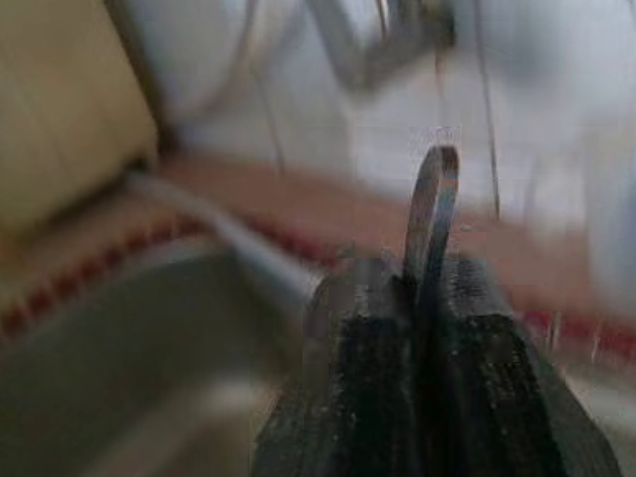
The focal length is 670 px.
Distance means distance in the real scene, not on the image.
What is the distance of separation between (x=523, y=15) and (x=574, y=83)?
40mm

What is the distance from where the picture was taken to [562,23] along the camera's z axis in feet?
0.98

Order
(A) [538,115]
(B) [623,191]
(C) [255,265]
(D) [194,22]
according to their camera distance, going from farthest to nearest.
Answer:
(D) [194,22] → (C) [255,265] → (A) [538,115] → (B) [623,191]

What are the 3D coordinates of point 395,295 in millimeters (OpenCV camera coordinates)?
(9, 7, 78)

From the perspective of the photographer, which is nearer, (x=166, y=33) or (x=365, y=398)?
(x=365, y=398)

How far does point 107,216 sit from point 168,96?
12.0 cm

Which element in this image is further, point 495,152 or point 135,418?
point 135,418

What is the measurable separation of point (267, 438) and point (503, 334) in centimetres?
2.7

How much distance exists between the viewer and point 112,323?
0.47 meters

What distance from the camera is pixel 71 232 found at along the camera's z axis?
1.649 ft

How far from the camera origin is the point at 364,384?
0.206 ft

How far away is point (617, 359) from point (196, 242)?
0.949 feet

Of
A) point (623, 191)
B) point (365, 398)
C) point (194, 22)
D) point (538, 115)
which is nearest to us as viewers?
point (365, 398)

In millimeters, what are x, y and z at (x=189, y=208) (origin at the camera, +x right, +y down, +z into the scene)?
(-91, -22, 479)

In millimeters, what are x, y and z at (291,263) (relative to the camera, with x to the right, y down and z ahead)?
(-15, 15, 397)

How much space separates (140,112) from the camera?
541mm

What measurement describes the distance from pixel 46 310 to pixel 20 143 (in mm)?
122

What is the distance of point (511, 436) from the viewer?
5.9 cm

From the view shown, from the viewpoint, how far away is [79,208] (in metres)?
0.53

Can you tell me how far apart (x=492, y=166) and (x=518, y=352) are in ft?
1.04

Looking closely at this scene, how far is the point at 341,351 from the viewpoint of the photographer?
0.07 meters

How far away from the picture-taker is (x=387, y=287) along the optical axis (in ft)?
0.26

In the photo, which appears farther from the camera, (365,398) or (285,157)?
(285,157)
